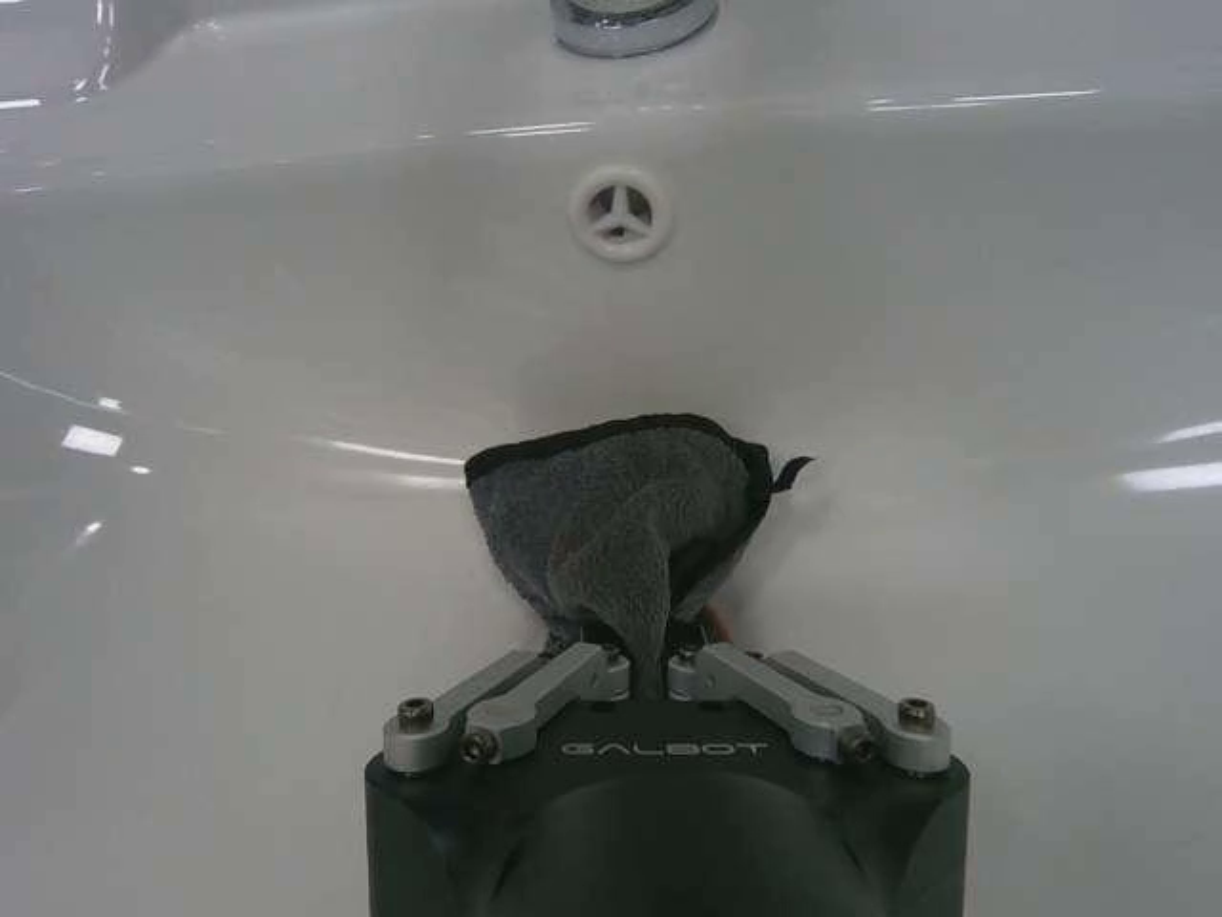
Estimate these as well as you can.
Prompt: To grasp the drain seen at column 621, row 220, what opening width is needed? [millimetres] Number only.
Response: 28

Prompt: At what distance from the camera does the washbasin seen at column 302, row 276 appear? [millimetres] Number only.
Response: 229

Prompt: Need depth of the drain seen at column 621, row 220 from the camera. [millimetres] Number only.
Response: 204

